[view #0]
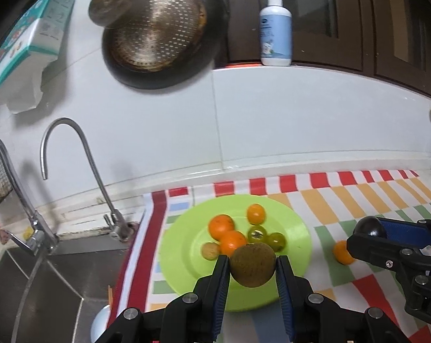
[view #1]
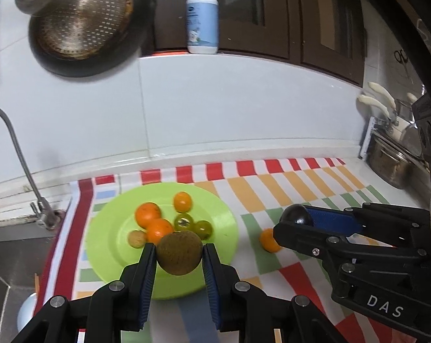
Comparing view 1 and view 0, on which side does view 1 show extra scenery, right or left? right
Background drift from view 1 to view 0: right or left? right
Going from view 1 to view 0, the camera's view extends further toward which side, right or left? left
